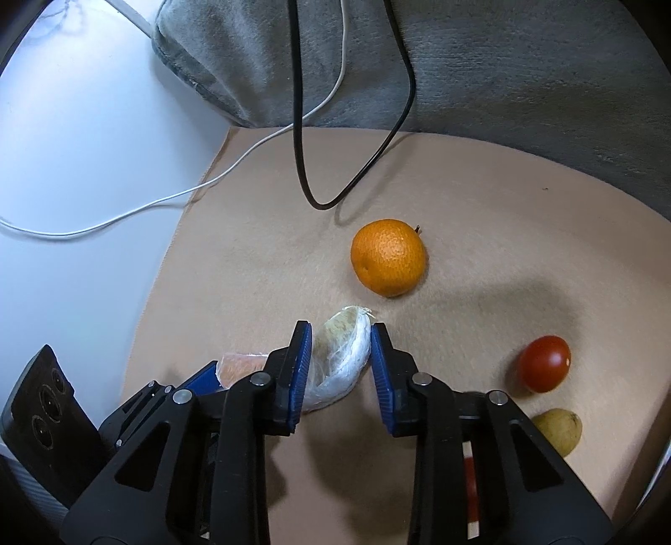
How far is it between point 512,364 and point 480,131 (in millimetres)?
134

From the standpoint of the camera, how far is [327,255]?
15.6 centimetres

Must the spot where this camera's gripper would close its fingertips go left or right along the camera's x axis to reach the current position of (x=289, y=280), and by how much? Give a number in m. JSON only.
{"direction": "left", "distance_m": 0.030}

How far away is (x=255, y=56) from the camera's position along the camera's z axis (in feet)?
0.470

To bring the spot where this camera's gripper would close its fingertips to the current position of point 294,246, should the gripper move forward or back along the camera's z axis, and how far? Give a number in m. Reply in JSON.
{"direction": "forward", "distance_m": 0.041}

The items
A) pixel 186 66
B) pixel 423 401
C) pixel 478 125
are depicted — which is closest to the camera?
pixel 423 401

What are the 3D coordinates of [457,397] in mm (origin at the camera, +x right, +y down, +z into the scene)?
(40, 43, 70)

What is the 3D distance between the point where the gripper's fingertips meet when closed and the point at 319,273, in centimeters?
4.2

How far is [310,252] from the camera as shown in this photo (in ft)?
0.532

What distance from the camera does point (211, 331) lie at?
0.178m

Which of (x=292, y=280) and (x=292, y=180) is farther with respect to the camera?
(x=292, y=180)

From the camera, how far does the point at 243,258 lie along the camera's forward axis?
0.189 m

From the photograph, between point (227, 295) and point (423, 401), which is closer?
point (423, 401)

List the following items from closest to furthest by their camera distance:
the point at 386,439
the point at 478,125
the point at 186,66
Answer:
the point at 386,439 → the point at 478,125 → the point at 186,66

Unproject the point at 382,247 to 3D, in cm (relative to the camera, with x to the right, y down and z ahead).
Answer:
(2.0, -0.8, 11.1)

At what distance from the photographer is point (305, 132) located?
0.709ft

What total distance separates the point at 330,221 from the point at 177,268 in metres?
0.179

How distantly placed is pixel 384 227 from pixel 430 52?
101 millimetres

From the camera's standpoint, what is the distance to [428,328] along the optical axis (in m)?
0.115

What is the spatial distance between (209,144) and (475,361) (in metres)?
0.324

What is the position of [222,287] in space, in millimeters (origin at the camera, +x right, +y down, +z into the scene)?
(-89, 18, 189)

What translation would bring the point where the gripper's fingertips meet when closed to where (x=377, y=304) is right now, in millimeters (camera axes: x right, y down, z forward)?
(20, -16, 2)

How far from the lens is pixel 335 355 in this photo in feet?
0.358

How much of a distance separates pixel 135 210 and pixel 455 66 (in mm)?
307

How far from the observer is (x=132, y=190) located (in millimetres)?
204

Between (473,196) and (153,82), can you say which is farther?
(153,82)

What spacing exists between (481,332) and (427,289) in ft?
0.114
